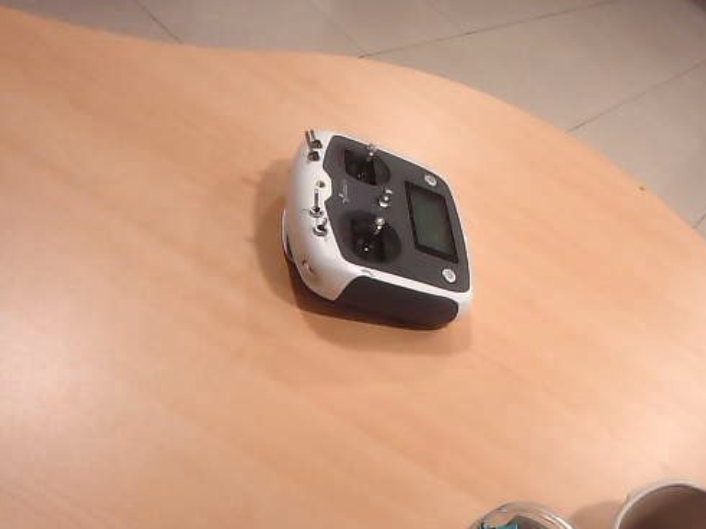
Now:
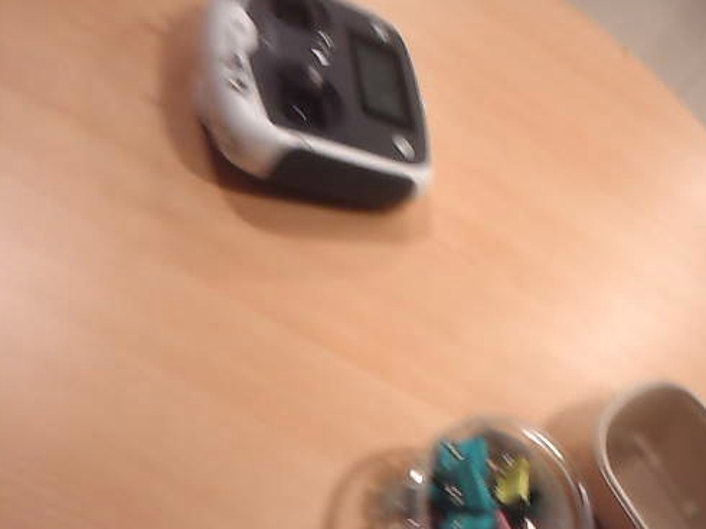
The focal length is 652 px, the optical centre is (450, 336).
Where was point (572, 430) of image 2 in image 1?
[597, 523]
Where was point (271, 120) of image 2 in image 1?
[343, 255]
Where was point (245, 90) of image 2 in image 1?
[323, 231]
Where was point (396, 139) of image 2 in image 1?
[443, 269]
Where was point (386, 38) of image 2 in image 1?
[435, 186]
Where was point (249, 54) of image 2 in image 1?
[327, 203]
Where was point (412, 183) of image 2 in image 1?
[455, 305]
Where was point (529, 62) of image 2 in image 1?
[557, 200]
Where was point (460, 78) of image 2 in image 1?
[497, 215]
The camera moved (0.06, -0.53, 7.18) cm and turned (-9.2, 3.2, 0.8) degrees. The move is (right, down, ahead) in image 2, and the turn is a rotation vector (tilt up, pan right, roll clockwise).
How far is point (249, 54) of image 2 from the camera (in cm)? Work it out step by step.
Match in image 1: (327, 203)
Lens distortion: small
Corrected for the turn = (327, 203) rotated by (9.2, -3.2, -0.8) degrees = (279, 89)
Disparity in y = 89 − 54 = 35 px
Pixels from centre = 89 − 336 = -247 px
Depth = (focal length × move down − pixels from centre × move ahead) / disparity = (652 × (-0.53) − (-247) × 7.18) / 35 = (-345.56 − (-1773.46)) / 35 = 1427.9 / 35 = 40.8 cm
